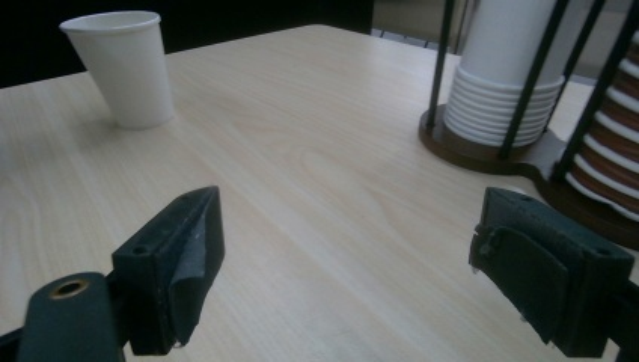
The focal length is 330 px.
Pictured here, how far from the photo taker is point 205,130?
30.4cm

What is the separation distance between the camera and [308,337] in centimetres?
14.7

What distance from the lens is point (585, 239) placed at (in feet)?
0.210

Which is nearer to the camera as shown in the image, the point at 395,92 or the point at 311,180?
the point at 311,180

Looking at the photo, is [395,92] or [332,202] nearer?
[332,202]

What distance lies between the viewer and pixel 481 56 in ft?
0.751

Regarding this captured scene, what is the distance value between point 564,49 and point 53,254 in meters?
0.339

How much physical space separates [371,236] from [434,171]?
8.6cm

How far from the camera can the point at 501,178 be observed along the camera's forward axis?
238 mm

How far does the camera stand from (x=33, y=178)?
246 millimetres

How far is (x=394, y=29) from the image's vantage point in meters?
1.727

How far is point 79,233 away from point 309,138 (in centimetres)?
18.0

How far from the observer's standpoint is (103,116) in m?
0.328

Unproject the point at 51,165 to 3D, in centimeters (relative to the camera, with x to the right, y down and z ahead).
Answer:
(-21.3, -1.3, 25.9)

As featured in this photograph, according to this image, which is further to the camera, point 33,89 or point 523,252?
point 33,89

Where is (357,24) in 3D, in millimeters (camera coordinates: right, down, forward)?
(148, -593, 1241)

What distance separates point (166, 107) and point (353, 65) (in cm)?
25.2

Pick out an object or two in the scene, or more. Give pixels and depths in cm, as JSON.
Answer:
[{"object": "single white paper cup", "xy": [119, 68], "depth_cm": 27.1}]
